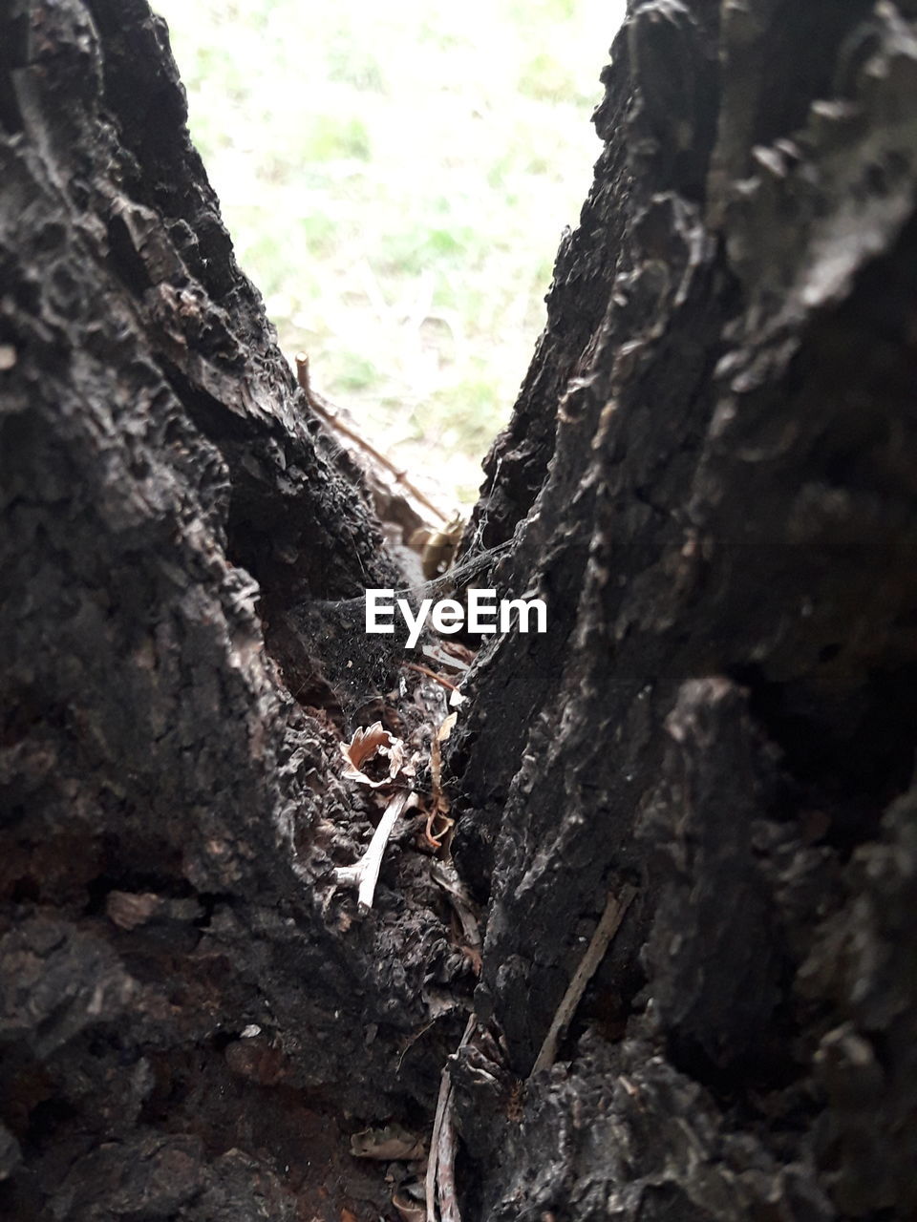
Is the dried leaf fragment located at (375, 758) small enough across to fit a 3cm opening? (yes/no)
Yes
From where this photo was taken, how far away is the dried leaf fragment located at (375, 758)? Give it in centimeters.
31cm
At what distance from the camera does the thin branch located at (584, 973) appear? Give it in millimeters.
253mm
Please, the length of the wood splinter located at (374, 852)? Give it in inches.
1in
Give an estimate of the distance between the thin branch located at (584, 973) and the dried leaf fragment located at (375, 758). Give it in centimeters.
8cm
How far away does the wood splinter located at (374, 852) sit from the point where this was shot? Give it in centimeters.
28cm
